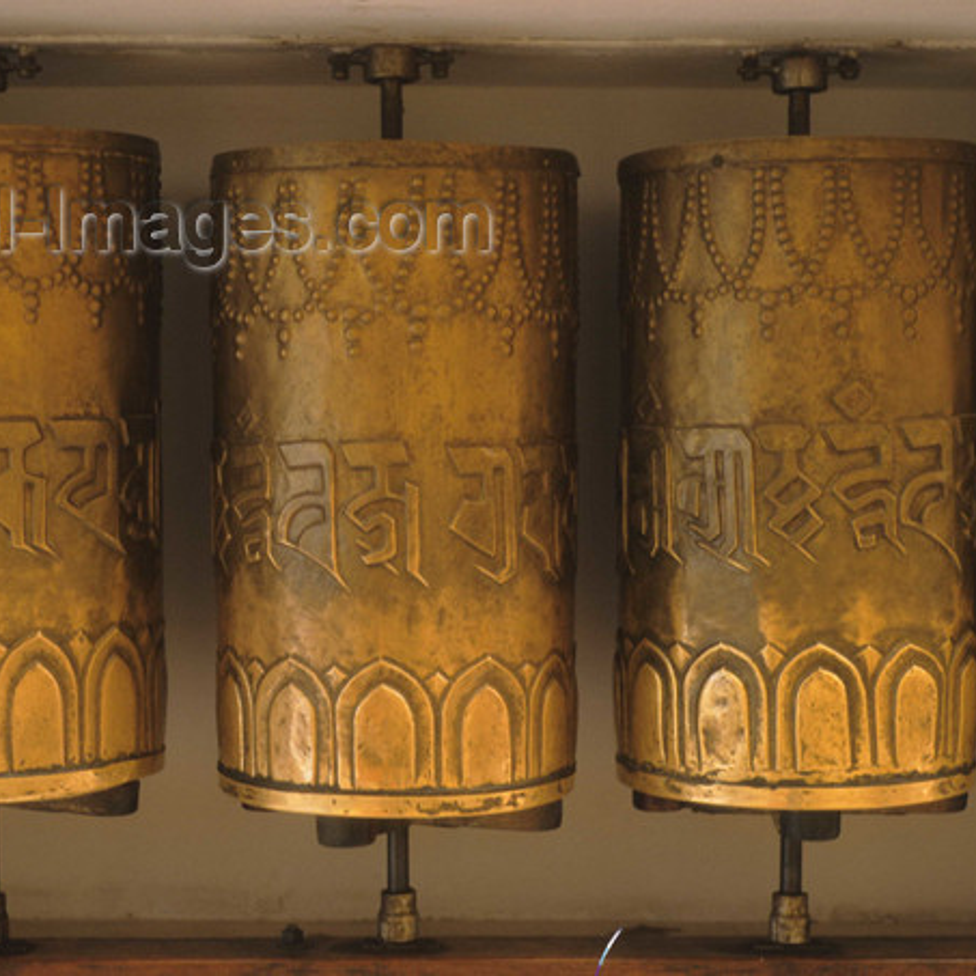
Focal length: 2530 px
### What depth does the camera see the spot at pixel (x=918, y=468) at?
142 centimeters

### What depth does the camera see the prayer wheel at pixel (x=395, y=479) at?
141 centimeters

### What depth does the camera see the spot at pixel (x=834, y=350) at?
141 centimeters

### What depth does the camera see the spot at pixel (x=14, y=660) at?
141 centimeters

